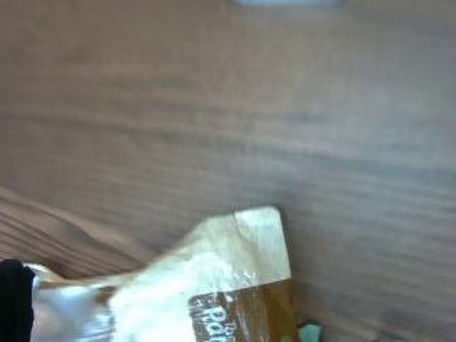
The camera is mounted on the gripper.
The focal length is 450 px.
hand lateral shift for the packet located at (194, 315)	1.7 inches left
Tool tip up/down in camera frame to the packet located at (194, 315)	Down
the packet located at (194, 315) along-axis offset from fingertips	4.7 inches
